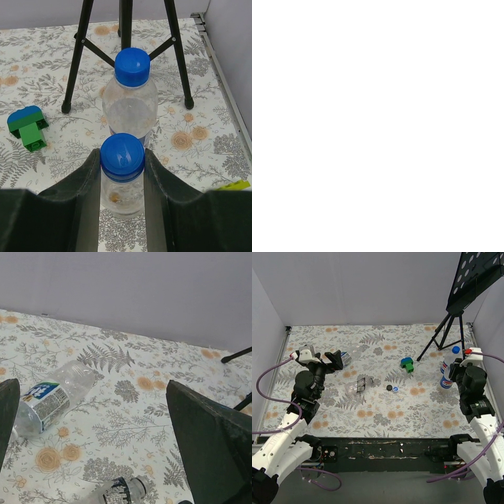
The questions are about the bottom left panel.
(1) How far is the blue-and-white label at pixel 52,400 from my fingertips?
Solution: about 0.269 meters
